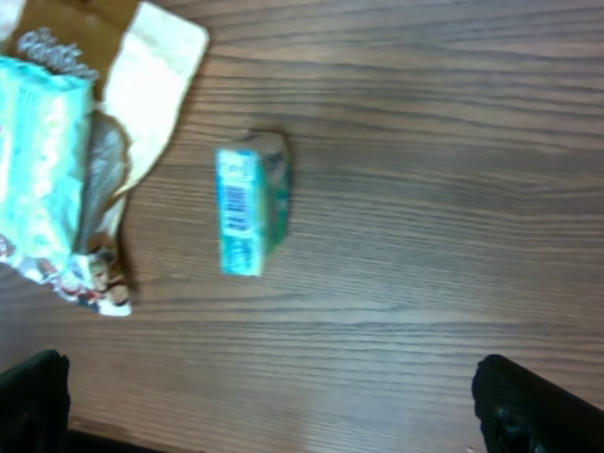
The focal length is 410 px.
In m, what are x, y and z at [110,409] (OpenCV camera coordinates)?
(-0.190, 0.181, 0.393)

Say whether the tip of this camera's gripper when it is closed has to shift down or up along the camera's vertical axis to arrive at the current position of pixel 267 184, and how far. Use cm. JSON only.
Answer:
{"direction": "up", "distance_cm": 5.7}

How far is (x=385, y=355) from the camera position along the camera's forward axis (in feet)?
0.981

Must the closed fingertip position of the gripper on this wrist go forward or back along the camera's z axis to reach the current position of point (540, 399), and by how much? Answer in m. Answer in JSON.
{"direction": "back", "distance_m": 0.020}

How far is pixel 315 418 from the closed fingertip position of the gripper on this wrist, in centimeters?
27.4

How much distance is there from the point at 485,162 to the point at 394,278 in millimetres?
91

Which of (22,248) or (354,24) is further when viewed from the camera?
(22,248)

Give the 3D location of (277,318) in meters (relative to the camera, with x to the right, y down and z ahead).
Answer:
(-0.019, 0.069, 0.307)

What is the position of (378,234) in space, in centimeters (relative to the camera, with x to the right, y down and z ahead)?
(4.8, 0.5, 26.4)

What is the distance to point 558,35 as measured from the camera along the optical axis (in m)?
0.205

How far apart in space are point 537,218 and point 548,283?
44mm

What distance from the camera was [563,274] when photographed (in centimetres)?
25.0

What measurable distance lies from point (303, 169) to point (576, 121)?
0.149m

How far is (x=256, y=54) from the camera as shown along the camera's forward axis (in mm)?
236

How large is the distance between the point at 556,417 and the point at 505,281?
0.676 ft

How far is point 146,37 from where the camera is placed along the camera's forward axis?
22.6 centimetres

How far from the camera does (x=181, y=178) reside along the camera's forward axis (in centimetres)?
27.7

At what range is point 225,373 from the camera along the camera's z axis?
33.9 centimetres

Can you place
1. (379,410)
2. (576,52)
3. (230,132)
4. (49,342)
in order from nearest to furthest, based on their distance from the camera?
(576,52), (230,132), (379,410), (49,342)

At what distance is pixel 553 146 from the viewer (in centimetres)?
22.4

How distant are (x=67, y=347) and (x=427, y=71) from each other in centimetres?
38.0

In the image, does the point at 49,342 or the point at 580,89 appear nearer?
the point at 580,89

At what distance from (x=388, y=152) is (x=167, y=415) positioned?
313 mm

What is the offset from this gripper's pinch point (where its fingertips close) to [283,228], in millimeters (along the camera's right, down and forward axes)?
(-8, -33, 171)

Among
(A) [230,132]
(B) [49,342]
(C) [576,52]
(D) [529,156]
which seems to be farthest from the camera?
(B) [49,342]

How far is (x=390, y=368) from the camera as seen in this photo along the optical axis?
0.303 meters
